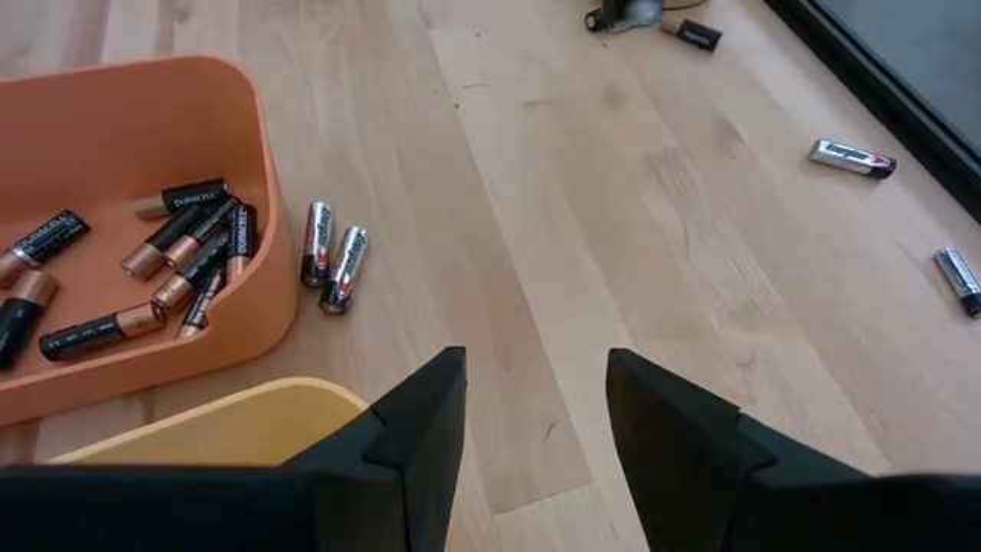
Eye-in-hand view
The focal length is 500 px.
Measured left/right from the fingertips, the silver battery located at column 314, row 266 sits 11 centimeters left.
Getting the TCP in line with the orange tray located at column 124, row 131 takes 20 centimeters left and 4 centimeters up.
With respect to the gripper tips, the lateral displacement of the silvery battery located at column 836, row 154 is 22 centimeters right.
